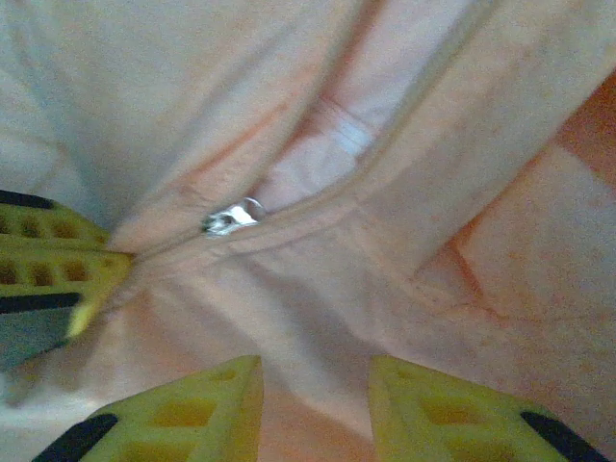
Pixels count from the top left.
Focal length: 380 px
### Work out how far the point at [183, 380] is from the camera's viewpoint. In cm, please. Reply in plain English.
Its depth is about 7.7 cm.

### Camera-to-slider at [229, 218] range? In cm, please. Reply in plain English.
The slider at [229, 218] sits about 13.6 cm away.

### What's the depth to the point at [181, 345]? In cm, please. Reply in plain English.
The depth is 14.8 cm.

